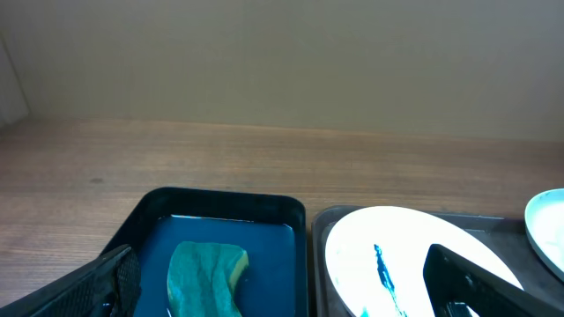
Assuming the camera doesn't move, which way should the plate located at (381, 239) be pushed sideways so it sits in the horizontal centre of the image?
Answer: Left
Does the sponge appear to the right of the jaws? (Y/N)
Answer: N
I need the gripper to get closer to the sponge. In the image, should it go down or up?
Answer: Down
